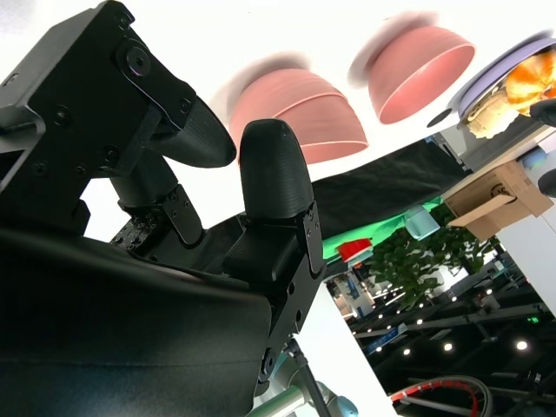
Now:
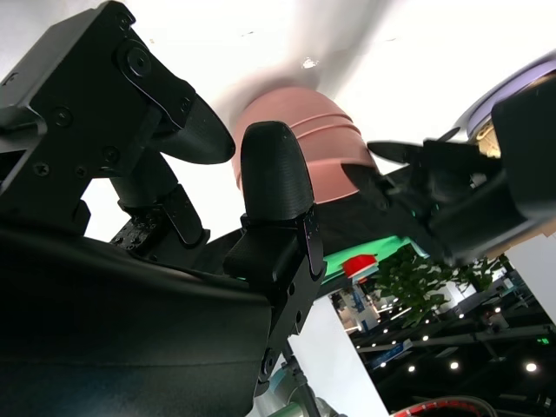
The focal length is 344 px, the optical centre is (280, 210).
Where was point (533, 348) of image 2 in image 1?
[524, 327]
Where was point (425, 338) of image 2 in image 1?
[419, 321]
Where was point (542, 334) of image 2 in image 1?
[532, 314]
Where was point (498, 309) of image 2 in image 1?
[489, 291]
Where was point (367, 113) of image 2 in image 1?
[361, 95]
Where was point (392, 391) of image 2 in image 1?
[388, 374]
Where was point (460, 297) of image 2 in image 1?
[452, 280]
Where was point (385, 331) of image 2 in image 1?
[380, 316]
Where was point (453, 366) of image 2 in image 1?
[446, 347]
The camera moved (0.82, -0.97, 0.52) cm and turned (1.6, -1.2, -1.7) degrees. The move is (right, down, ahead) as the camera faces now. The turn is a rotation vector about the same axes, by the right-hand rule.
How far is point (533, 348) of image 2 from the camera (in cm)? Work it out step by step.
Match in image 1: (524, 327)
Lens distortion: small
Corrected for the turn = (524, 327) rotated by (-1.6, 1.2, 1.7) degrees = (534, 347)
Parallax in x = 534 - 533 = 1 px, too small to triangulate
Estimated depth ~ 379.0 cm
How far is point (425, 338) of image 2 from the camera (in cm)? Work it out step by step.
Match in image 1: (419, 321)
Lens distortion: small
Corrected for the turn = (419, 321) rotated by (-1.6, 1.2, 1.7) degrees = (425, 337)
Parallax in y = 337 - 338 = -1 px, too small to triangulate
Estimated depth ~ 496.5 cm
